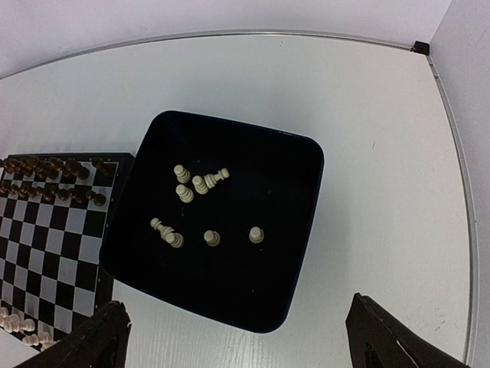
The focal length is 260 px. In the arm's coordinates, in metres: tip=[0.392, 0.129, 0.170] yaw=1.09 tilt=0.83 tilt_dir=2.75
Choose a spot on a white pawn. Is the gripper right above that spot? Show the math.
White pawn: at (182, 174)
Going straight down, the gripper lands at: (255, 295)
Error right in the picture ≈ -0.076 m
Error up in the picture ≈ 0.128 m
Picture right, in the arm's axes = (cos(yaw), sin(yaw)) = (cos(1.09), sin(1.09)) = (0.462, 0.887)
Picture up, in the arm's axes = (-sin(yaw), cos(yaw)) = (-0.887, 0.462)
Move = error right × picture right + error up × picture up = -0.076 × (0.462, 0.887) + 0.128 × (-0.887, 0.462) = (-0.149, -0.008) m
Target = tip + move = (0.392, 0.129) + (-0.149, -0.008) = (0.243, 0.121) m
Length of the move = √((-0.149)² + (-0.008)²) = 0.149 m
Lined up (within 0.02 m)? 0.149 ≥ 0.02, so no
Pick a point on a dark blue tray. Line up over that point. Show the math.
Dark blue tray: at (239, 283)
Going straight down, the gripper lands at: (255, 295)
Error right in the picture ≈ -0.017 m
Error up in the picture ≈ 0.013 m
Picture right, in the arm's axes = (cos(yaw), sin(yaw)) = (cos(1.09), sin(1.09)) = (0.462, 0.887)
Picture up, in the arm's axes = (-sin(yaw), cos(yaw)) = (-0.887, 0.462)
Move = error right × picture right + error up × picture up = -0.017 × (0.462, 0.887) + 0.013 × (-0.887, 0.462) = (-0.019, -0.009) m
Target = tip + move = (0.392, 0.129) + (-0.019, -0.009) = (0.373, 0.120) m
Length of the move = √((-0.019)² + (-0.009)²) = 0.021 m
Lined up to begin with (within 0.02 m)? 0.021 ≥ 0.02, so no
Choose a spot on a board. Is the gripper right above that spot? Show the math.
Board: at (55, 285)
Going straight down, the gripper lands at: (255, 295)
Error right in the picture ≈ -0.249 m
Error up in the picture ≈ -0.007 m, ignoring height (the point only appears above the landing spot because of the viewpoint)
Picture right, in the arm's axes = (cos(yaw), sin(yaw)) = (cos(1.09), sin(1.09)) = (0.462, 0.887)
Picture up, in the arm's axes = (-sin(yaw), cos(yaw)) = (-0.887, 0.462)
Move = error right × picture right + error up × picture up = -0.249 × (0.462, 0.887) + (-0.007) × (-0.887, 0.462) = (-0.109, -0.224) m
Target = tip + move = (0.392, 0.129) + (-0.109, -0.224) = (0.283, -0.095) m
Length of the move = √((-0.109)² + (-0.224)²) = 0.249 m
Lined up (within 0.02 m)? 0.249 ≥ 0.02, so no
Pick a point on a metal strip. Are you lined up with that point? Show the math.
Metal strip: at (240, 32)
Going straight down, the gripper lands at: (255, 295)
Error right in the picture ≈ -0.008 m
Error up in the picture ≈ 0.403 m
Picture right, in the arm's axes = (cos(yaw), sin(yaw)) = (cos(1.09), sin(1.09)) = (0.462, 0.887)
Picture up, in the arm's axes = (-sin(yaw), cos(yaw)) = (-0.887, 0.462)
Move = error right × picture right + error up × picture up = -0.008 × (0.462, 0.887) + 0.403 × (-0.887, 0.462) = (-0.361, 0.179) m
Target = tip + move = (0.392, 0.129) + (-0.361, 0.179) = (0.031, 0.308) m
Length of the move = √((-0.361)² + 0.179²) = 0.403 m
Lined up (within 0.02 m)? 0.403 ≥ 0.02, so no
